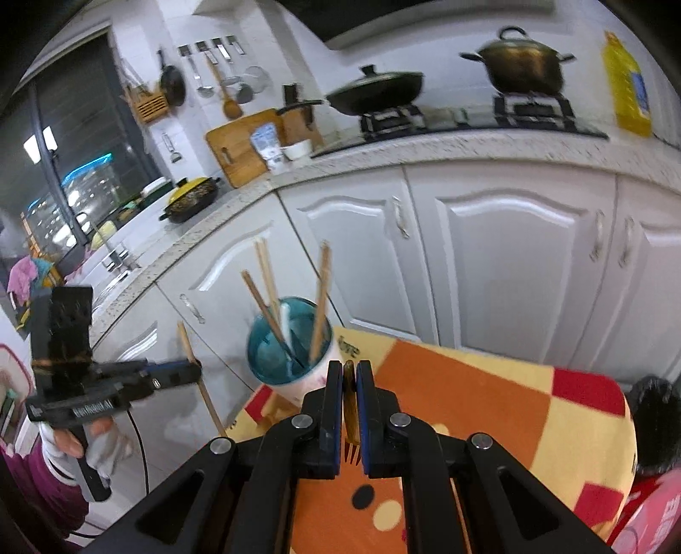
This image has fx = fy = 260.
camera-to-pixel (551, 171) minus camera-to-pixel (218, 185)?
-672 mm
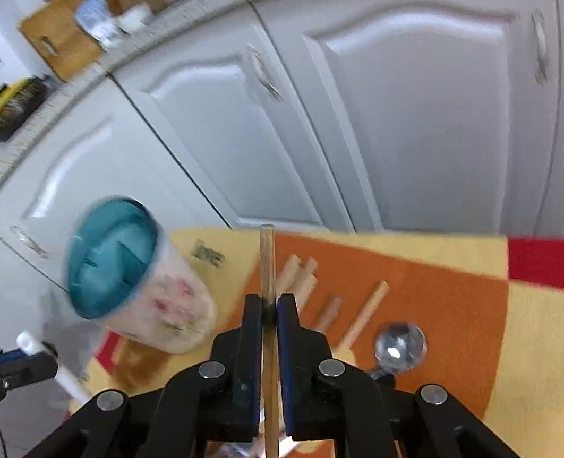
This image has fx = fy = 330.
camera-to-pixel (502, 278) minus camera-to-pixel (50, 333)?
-369 mm
